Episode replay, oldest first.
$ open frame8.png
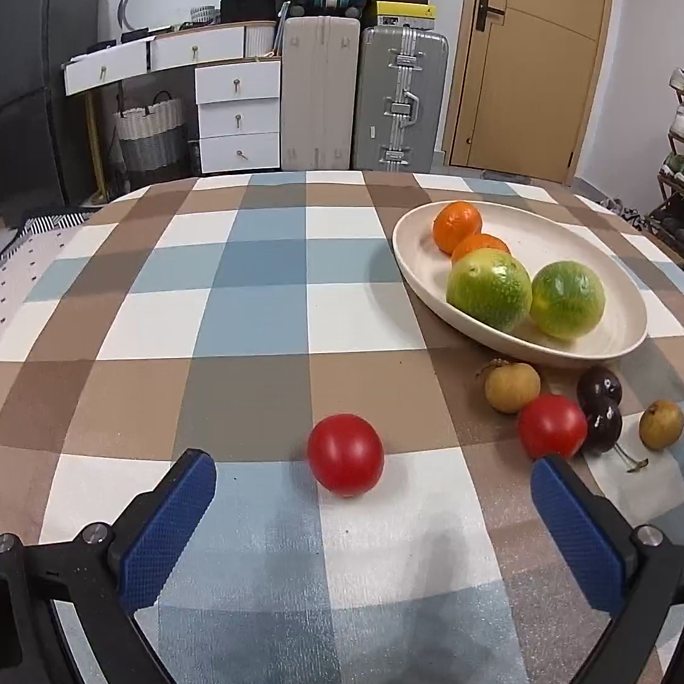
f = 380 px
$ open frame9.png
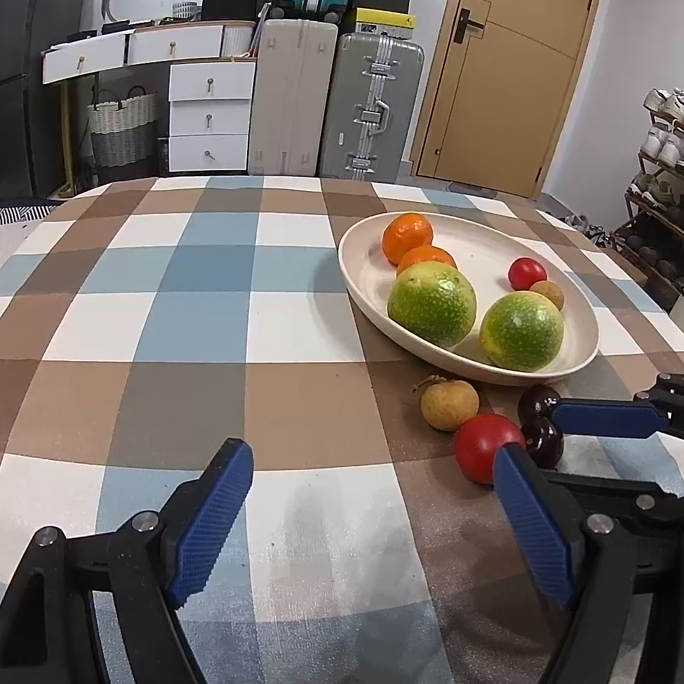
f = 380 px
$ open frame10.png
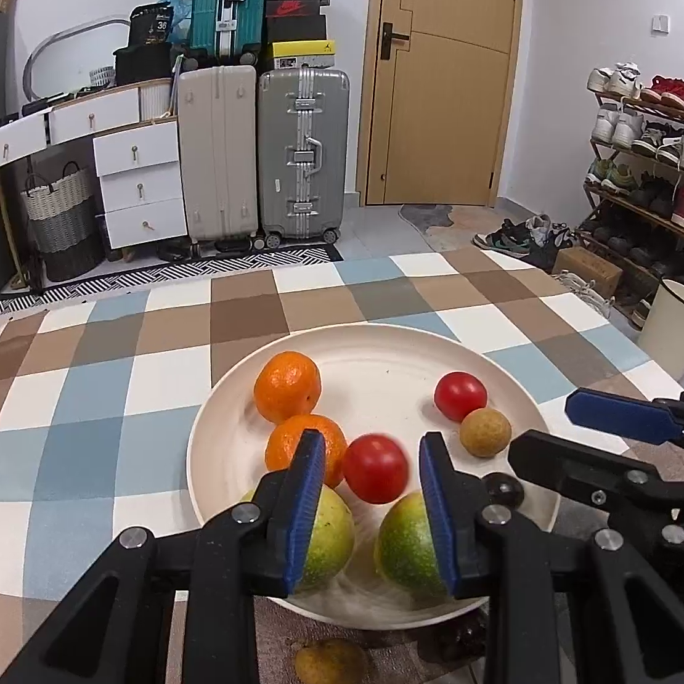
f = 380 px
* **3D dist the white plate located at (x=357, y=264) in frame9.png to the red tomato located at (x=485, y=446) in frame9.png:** 163mm
